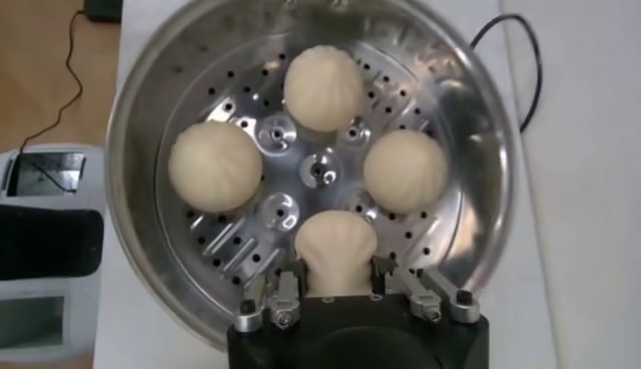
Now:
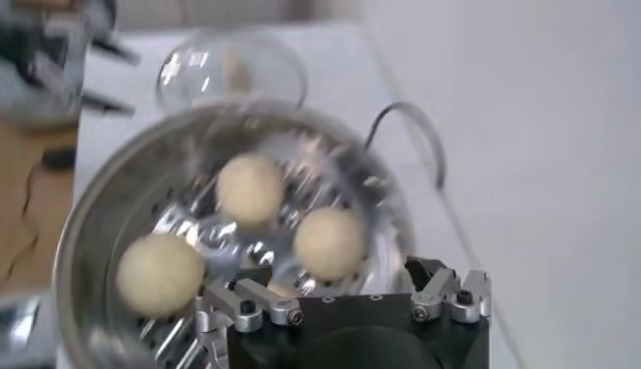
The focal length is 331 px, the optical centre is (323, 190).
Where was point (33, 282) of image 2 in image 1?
[81, 136]
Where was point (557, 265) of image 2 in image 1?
out of view
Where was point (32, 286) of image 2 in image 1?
[80, 140]
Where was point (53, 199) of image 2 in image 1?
[96, 52]
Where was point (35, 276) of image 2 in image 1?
[82, 131]
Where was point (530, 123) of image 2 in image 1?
out of view
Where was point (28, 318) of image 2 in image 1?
[76, 169]
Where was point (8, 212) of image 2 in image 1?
[53, 58]
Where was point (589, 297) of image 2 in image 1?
out of view
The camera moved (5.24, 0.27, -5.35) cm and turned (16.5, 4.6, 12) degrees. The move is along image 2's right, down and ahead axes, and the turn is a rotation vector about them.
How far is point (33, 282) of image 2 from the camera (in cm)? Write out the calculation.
Match in image 1: (81, 136)
Lens distortion: small
Without the rotation = (81, 136) rotated by (-16.5, -4.6, -12) degrees = (37, 290)
Disparity in y = 290 - 282 = 8 px, too small to triangulate
Estimated depth: about 109.2 cm
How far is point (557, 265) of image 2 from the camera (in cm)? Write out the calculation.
Match in image 1: out of view, so can't triangulate
Estimated depth: about 39.2 cm
